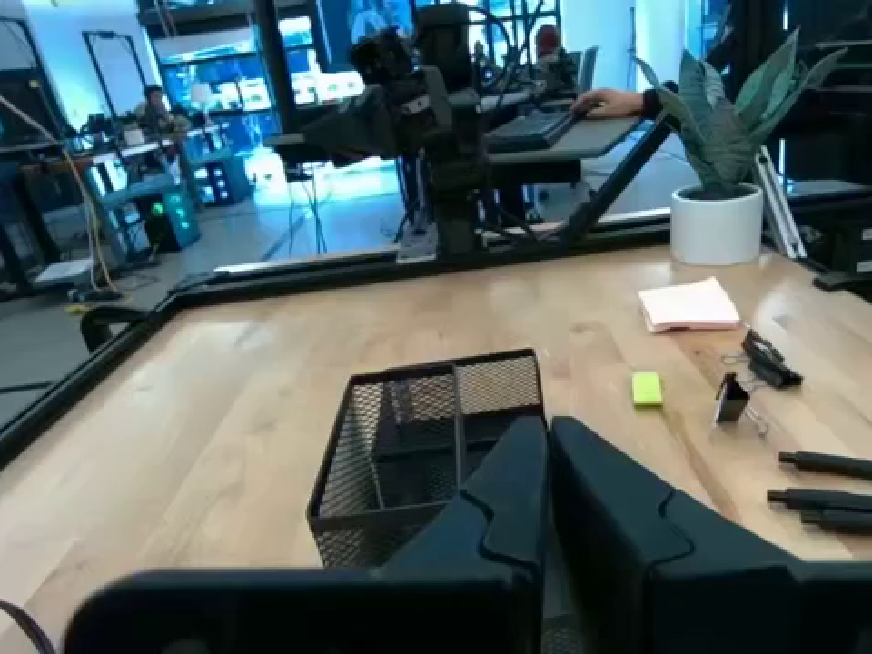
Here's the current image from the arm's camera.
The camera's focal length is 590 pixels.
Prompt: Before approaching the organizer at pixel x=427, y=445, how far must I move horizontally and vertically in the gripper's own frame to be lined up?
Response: Move 40 mm left and 98 mm down.

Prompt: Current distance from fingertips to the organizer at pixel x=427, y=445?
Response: My estimate: 193 mm.

